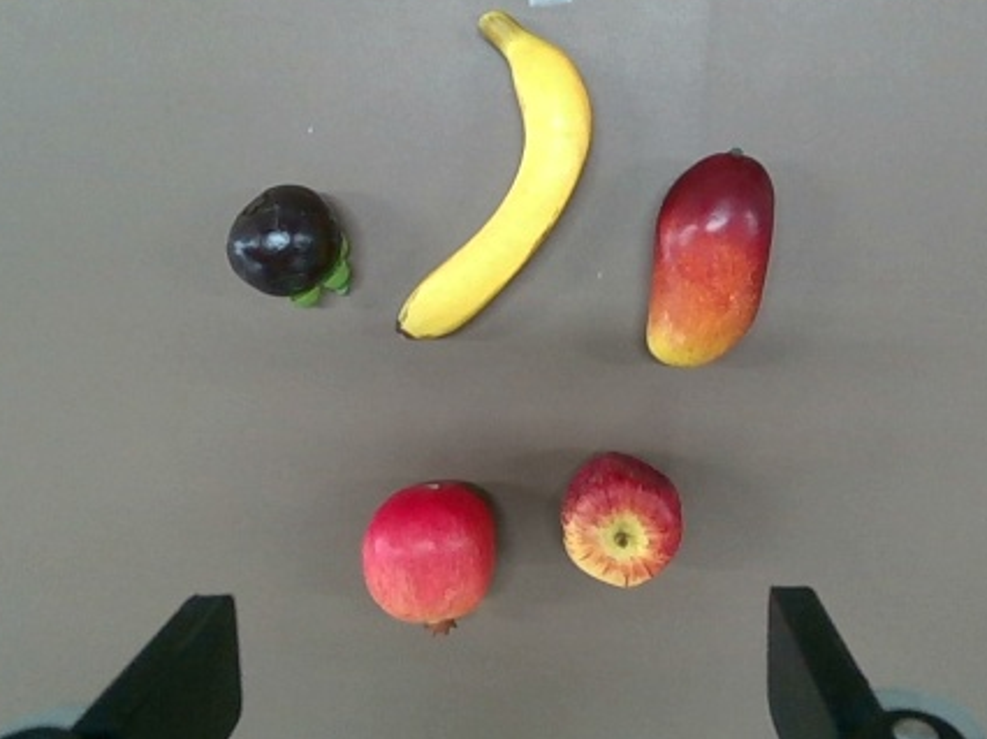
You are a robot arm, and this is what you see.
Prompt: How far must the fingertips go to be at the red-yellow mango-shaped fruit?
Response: 32.9cm

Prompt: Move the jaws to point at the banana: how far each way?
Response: 3.9cm to the left, 3.2cm up

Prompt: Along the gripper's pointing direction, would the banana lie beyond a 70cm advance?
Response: nope

